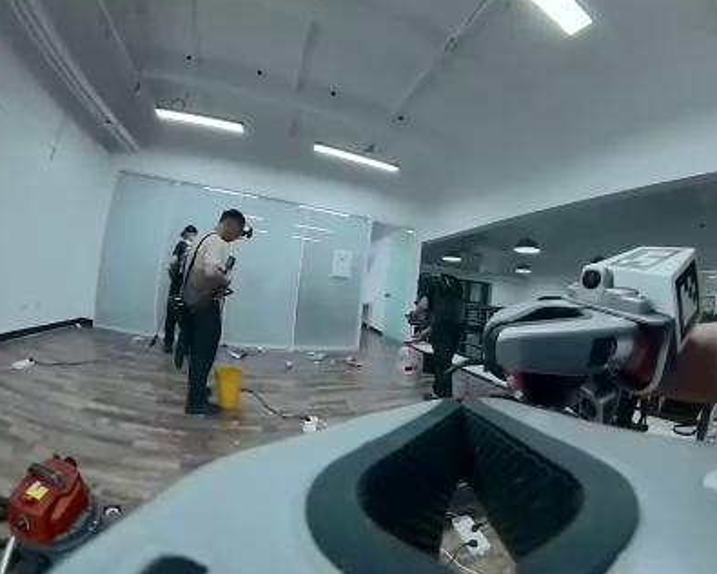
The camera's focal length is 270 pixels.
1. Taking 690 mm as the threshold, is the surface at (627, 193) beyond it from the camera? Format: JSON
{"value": true}
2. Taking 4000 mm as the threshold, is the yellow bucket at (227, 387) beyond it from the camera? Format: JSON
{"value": false}
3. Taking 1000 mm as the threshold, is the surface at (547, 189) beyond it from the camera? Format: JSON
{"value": true}
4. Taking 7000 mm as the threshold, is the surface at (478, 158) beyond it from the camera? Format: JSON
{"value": false}
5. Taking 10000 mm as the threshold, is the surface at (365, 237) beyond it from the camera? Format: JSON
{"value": false}
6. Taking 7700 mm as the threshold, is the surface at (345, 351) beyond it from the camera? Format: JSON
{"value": false}
